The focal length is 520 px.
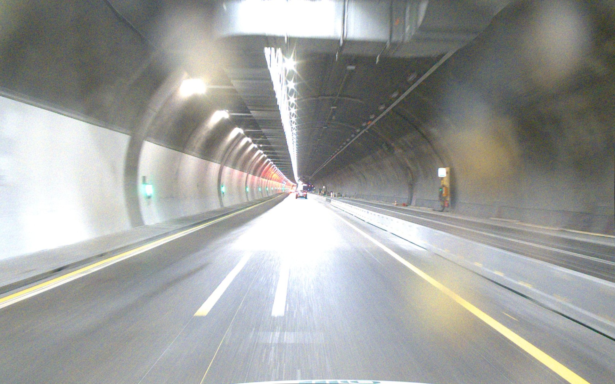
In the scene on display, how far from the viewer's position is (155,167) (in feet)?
68.6

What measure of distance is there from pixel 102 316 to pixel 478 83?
2117 cm

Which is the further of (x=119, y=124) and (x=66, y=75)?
(x=119, y=124)

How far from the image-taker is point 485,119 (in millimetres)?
26240

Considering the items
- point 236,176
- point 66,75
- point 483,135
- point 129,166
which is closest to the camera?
point 66,75

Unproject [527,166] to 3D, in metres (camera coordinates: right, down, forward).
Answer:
(10.22, -1.03, 24.59)

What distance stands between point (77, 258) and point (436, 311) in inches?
292

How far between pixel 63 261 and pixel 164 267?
1940mm

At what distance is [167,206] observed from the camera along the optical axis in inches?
886

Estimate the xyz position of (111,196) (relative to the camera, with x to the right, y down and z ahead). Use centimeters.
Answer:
(-623, 22, 1604)

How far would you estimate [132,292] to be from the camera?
759 cm

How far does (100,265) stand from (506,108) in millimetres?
19212

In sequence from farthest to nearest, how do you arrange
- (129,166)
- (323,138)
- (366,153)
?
(323,138), (366,153), (129,166)

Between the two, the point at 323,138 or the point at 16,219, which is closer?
the point at 16,219

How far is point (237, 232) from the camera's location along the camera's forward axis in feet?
59.4

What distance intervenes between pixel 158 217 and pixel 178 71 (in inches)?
233

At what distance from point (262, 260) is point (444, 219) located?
18.1 metres

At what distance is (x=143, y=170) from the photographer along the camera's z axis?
63.7 feet

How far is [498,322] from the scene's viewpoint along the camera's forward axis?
6082 mm

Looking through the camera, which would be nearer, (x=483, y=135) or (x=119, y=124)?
(x=119, y=124)

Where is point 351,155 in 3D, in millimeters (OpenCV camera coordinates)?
(5812, -4740, 76979)

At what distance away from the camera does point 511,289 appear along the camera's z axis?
8.10 meters

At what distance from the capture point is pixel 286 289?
7.93 meters
